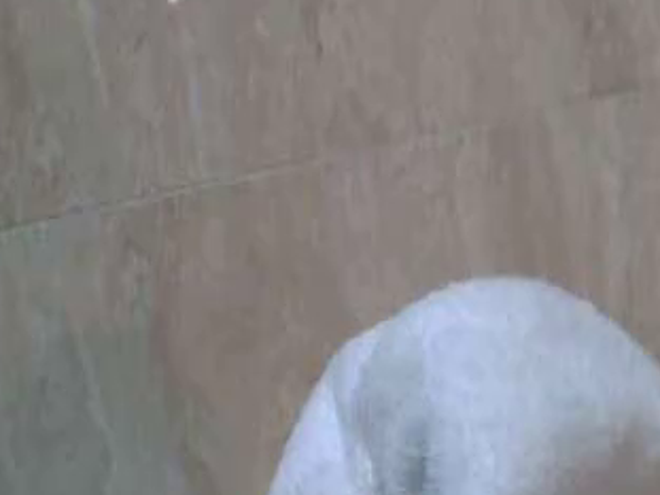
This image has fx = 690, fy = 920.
The distance between the lens and the towel at (516, 417) is 180 millimetres.
The distance between the lens and pixel (366, 374) is 218 millimetres.
The distance between the lens and pixel (512, 379) is 187 millimetres.
